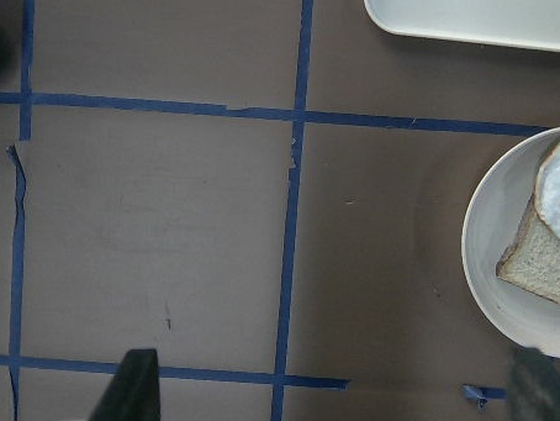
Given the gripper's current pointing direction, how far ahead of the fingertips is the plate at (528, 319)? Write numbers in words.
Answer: thirty-three centimetres
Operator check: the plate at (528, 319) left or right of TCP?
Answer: right
